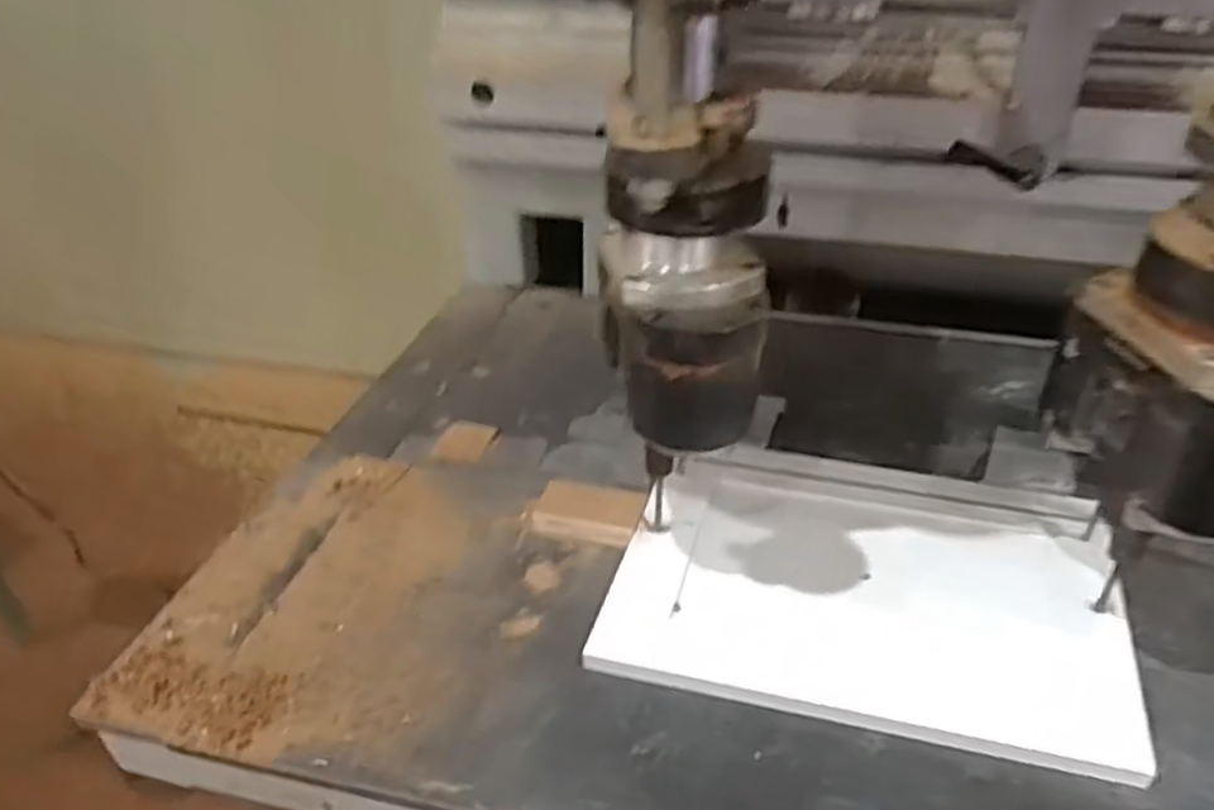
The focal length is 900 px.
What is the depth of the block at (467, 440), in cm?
66.5
